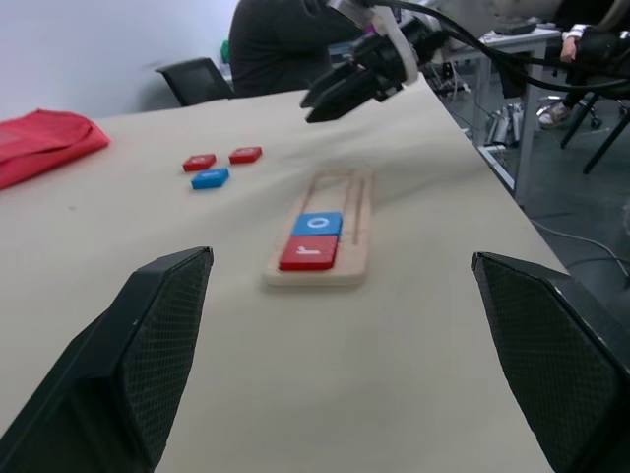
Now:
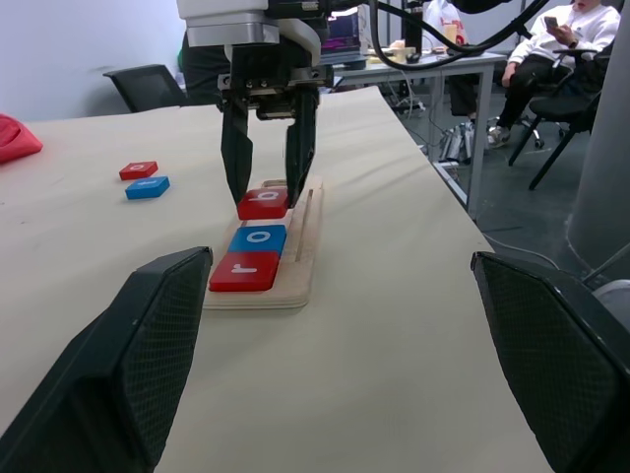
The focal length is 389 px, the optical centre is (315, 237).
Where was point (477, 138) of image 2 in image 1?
[527, 122]
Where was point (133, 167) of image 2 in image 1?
[194, 159]
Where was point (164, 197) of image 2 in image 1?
[225, 187]
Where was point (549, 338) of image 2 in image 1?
on the gripper
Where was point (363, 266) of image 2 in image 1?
[415, 249]
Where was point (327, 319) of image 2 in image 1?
[383, 296]
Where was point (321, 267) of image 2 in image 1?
[375, 250]
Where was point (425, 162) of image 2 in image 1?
[470, 148]
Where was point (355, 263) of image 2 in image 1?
[407, 247]
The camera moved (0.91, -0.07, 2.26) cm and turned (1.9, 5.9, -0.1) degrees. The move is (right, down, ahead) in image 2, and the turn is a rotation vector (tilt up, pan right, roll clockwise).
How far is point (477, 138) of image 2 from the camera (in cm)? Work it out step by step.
Same point in image 1: (527, 122)
Lens distortion: small
With the camera's turn undone = (527, 122) rotated by (-1.9, -5.9, 0.1) degrees = (476, 141)
Shift in y = 141 - 138 = 3 px, too small to triangulate
Depth ~ 140.7 cm
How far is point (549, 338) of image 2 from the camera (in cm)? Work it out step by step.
Same point in image 1: it moves with the camera, so can't triangulate
Depth ~ 6.9 cm
